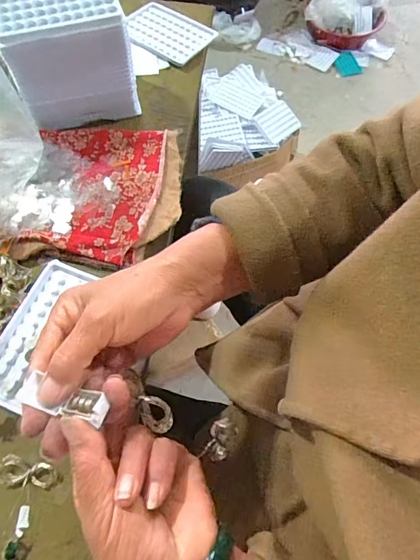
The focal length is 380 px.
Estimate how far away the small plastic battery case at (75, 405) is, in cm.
23.5
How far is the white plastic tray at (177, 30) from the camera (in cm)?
57.1
